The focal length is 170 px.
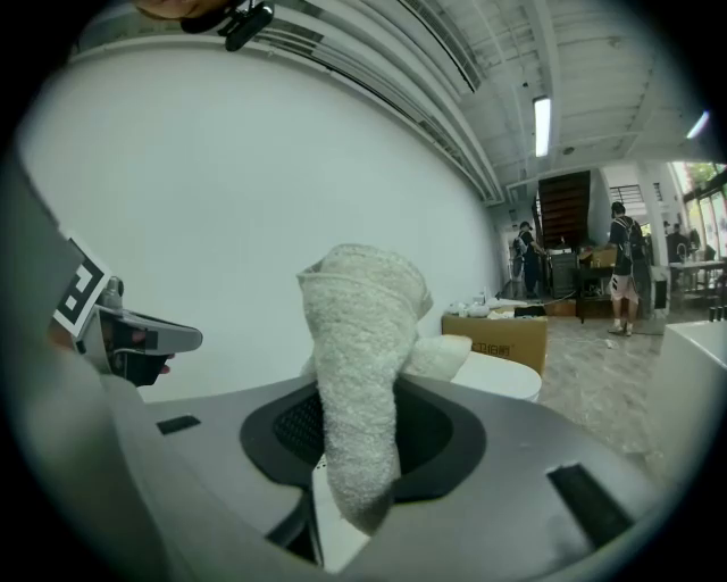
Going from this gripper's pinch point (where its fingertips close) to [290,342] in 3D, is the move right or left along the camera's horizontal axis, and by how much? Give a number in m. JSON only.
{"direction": "left", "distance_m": 0.287}

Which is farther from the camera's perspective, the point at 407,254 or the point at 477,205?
the point at 477,205

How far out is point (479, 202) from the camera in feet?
10.303

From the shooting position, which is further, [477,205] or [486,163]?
[477,205]

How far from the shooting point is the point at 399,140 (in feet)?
4.177

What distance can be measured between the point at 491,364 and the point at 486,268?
2.602 metres

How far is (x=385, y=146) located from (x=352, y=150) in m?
0.417

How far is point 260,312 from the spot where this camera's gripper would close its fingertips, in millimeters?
602

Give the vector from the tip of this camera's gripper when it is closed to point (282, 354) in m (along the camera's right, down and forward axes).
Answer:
(-0.313, 0.217, 0.502)

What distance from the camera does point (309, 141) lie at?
0.726 m

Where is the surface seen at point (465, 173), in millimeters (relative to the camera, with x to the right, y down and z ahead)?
(1630, -1799, 2217)

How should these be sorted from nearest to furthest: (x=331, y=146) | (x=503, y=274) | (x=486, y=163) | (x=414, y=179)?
(x=331, y=146) → (x=414, y=179) → (x=486, y=163) → (x=503, y=274)

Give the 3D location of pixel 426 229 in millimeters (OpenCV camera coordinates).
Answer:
(536, -480, 1369)

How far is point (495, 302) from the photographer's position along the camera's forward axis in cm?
142.5

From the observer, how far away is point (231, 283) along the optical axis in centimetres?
51.4

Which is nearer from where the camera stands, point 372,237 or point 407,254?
point 372,237

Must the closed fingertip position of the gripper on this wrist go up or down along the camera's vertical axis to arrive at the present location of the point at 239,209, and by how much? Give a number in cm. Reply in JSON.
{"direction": "up", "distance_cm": 34.0}

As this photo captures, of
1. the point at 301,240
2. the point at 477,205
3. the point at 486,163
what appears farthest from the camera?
the point at 477,205

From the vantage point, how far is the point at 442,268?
1502 millimetres

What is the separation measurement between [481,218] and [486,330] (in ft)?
9.505

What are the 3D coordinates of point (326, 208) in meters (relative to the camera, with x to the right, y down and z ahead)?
(-0.180, -0.373, 0.779)

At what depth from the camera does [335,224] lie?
31.84 inches

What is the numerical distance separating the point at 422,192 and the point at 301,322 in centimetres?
146.2

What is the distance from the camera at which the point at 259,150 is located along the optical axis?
0.570m

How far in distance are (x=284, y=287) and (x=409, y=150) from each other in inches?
65.47

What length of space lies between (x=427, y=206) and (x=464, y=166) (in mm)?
1670

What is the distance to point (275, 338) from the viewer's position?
23.62 inches
